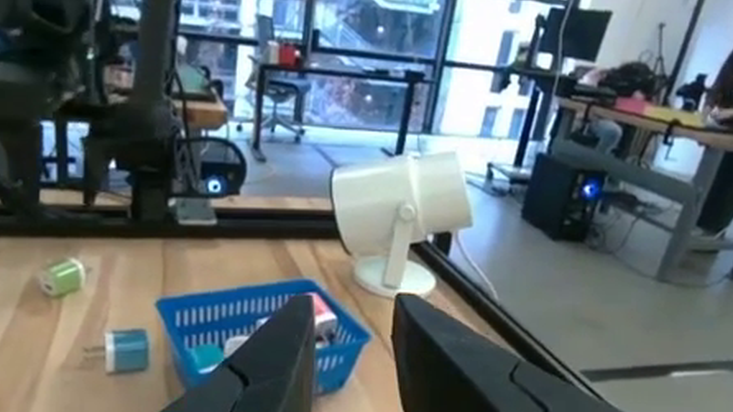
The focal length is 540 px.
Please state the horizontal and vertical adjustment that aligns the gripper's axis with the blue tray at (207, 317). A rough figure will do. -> Move the gripper 0.10 metres left and 0.18 metres down.
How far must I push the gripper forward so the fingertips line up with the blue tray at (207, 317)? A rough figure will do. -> Around 0.32 metres to go.
